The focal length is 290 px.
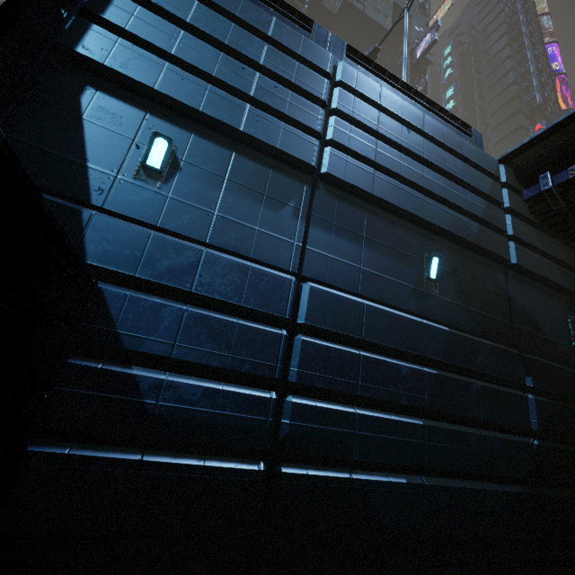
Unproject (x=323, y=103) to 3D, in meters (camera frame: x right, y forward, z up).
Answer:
(0.82, 6.44, 4.12)

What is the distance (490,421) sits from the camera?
5.84 metres

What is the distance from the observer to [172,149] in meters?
4.83

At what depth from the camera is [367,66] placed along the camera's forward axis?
8055mm

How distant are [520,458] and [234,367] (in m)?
6.27

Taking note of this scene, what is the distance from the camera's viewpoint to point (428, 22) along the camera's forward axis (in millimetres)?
34344

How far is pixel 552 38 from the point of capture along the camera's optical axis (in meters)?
48.1

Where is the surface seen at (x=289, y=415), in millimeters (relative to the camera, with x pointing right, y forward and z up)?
(33, 4238, -1887)

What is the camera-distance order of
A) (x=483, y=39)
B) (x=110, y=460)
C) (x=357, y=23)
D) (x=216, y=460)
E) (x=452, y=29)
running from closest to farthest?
(x=110, y=460)
(x=216, y=460)
(x=357, y=23)
(x=483, y=39)
(x=452, y=29)

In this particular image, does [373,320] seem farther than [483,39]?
No

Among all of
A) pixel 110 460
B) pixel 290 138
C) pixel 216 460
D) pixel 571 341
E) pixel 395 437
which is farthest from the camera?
pixel 571 341

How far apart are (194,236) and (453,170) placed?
7.15 metres

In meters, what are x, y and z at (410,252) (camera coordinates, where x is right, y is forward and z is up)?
(2.79, 6.53, 0.81)

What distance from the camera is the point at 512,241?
8.27 metres

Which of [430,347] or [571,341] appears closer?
[430,347]

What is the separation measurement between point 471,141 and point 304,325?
900cm

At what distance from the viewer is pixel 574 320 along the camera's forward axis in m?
8.39

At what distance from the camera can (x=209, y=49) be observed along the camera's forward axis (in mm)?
5477

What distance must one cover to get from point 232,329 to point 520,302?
26.0 feet

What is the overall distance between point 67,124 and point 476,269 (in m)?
8.89

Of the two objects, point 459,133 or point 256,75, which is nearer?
point 256,75

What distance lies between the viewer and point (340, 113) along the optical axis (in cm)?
659

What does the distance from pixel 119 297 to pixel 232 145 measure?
11.2 feet
